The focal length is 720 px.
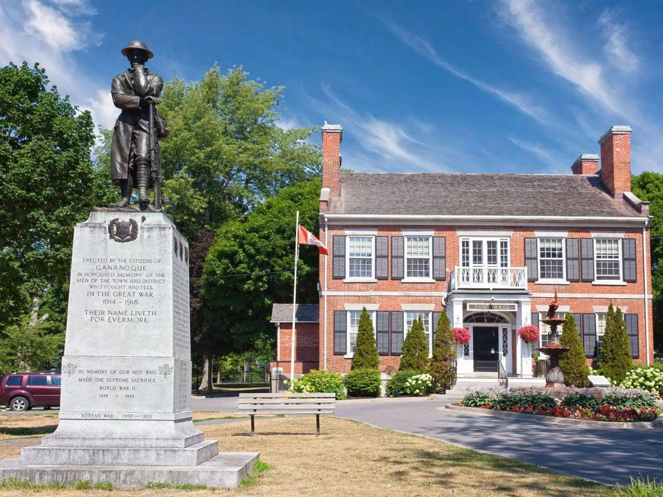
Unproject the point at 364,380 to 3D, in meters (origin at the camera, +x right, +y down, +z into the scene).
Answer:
(1.27, 5.06, 27.67)

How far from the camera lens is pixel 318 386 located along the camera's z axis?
25.9 meters

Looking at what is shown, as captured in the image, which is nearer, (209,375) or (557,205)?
(557,205)

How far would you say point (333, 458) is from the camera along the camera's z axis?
406 inches

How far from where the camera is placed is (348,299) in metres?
31.2

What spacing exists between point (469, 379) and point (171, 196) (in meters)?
18.8

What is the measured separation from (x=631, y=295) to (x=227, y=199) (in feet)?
77.3

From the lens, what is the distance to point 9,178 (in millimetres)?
16749

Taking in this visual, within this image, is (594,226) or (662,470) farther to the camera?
(594,226)

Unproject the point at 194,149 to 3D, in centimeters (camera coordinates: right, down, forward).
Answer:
(-773, -560, 4103)

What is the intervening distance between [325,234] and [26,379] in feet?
43.9

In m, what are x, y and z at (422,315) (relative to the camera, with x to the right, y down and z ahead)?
(3.91, 2.91, 31.09)

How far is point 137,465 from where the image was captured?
8.56 meters

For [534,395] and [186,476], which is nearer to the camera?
[186,476]

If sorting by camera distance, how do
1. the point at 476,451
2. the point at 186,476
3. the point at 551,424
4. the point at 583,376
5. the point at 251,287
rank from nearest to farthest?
the point at 186,476 < the point at 476,451 < the point at 551,424 < the point at 583,376 < the point at 251,287

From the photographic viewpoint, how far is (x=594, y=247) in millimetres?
31374

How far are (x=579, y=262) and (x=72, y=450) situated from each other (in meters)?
26.5

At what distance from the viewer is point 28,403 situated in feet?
94.9

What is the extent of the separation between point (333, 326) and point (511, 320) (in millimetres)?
7717

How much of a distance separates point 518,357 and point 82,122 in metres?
19.5

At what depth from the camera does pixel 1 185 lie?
1678 centimetres

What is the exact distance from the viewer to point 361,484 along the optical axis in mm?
8330

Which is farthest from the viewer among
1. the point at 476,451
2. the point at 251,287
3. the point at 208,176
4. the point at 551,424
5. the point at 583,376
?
the point at 208,176
